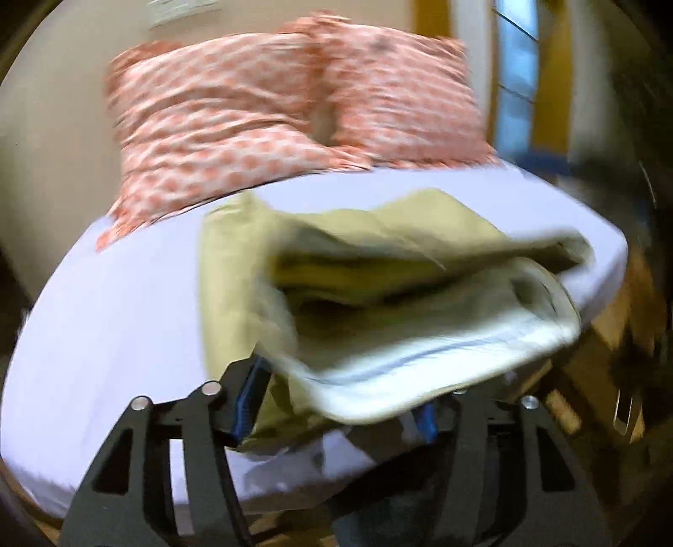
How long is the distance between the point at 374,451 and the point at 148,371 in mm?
166

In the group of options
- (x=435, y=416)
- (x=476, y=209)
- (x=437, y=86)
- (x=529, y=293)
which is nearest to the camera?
(x=435, y=416)

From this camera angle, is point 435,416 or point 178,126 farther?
point 178,126

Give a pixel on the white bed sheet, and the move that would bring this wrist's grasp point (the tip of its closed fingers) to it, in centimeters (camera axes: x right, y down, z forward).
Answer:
(118, 303), offset (-23.4, -0.5, 7.3)

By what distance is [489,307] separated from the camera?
3.86 inches

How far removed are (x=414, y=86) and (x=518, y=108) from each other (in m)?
1.43

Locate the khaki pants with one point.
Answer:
(378, 260)

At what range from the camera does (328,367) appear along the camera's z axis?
94 mm

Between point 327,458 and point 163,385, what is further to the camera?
point 163,385

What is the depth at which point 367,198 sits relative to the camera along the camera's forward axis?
36.3 cm

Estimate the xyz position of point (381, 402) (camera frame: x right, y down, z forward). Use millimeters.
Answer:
(15, 41, 75)

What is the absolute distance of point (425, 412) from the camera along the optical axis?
70 millimetres

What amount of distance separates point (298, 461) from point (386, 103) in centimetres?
57.5

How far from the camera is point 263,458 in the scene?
4.36 inches

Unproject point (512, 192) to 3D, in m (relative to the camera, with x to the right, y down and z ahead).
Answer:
(0.362, -0.171, 0.420)

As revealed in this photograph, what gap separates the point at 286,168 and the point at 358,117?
0.21m

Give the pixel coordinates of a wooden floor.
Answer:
(597, 378)

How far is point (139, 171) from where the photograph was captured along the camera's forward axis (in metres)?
0.34

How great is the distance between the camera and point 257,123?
0.42 m

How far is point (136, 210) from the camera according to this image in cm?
33.6
